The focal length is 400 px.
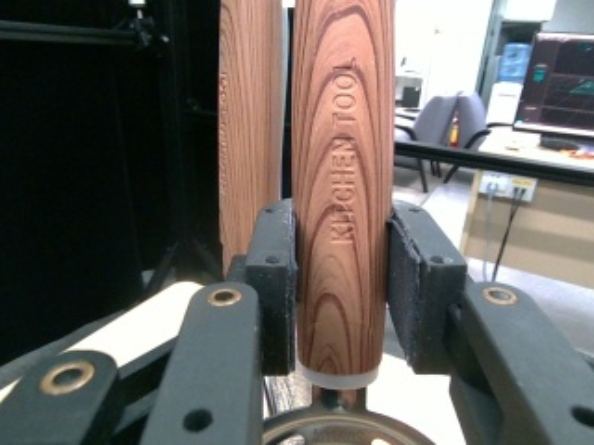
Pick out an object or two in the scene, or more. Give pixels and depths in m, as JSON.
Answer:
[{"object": "wood-grain utensil handle", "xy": [340, 175], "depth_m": 0.091}]

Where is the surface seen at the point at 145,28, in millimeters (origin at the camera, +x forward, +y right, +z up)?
(1181, -436, 561)

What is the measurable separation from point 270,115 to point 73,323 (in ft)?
4.695

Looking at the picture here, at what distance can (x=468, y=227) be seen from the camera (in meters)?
1.474

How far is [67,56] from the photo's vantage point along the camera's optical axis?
42.35 inches

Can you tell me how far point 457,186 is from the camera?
335.6cm

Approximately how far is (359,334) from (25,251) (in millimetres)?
1281

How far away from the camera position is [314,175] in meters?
0.092

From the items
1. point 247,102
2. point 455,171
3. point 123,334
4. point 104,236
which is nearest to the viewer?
point 247,102

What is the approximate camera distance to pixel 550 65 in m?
1.410

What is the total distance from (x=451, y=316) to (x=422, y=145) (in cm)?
105.8

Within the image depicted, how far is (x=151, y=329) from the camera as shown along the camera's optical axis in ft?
1.870

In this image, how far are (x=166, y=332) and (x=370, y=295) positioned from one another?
1.729 feet

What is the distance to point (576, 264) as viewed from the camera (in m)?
1.335

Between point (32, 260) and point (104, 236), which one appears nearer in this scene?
point (32, 260)

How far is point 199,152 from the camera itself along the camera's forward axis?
1476mm

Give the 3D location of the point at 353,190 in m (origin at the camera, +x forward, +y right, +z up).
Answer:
(0.091, 0.013, 0.007)

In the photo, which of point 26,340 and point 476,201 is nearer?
point 26,340
